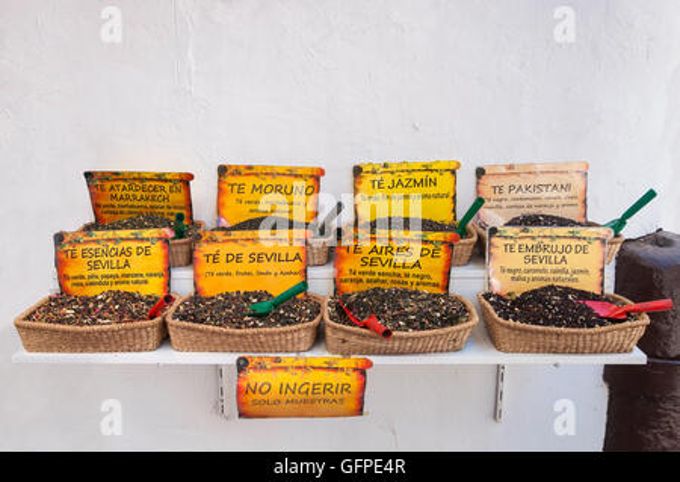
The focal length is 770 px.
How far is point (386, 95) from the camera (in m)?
1.477
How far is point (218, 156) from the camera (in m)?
1.497
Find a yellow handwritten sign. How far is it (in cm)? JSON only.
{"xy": [301, 387], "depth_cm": 120.5}
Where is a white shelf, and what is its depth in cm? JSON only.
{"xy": [461, 357], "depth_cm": 123.6}
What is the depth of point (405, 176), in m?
1.415
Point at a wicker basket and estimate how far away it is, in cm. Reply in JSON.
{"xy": [562, 336], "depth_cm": 120.7}
